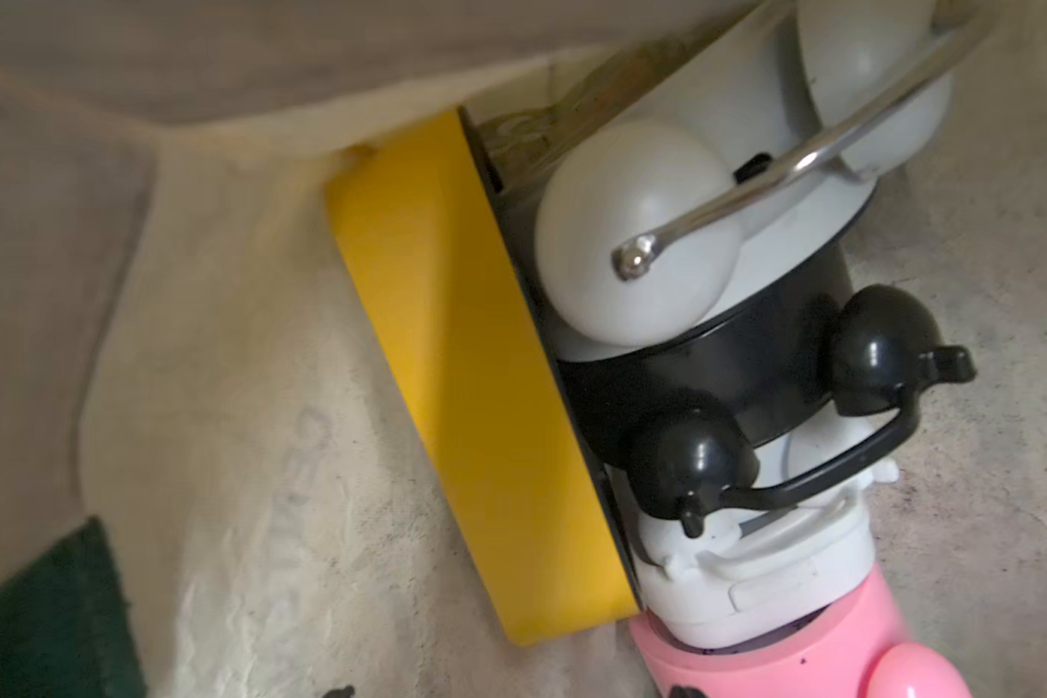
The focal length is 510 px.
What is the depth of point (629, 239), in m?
0.113
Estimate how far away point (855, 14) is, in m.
0.106
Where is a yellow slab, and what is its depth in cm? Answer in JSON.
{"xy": [410, 214], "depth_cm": 13.0}
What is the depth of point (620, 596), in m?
0.154
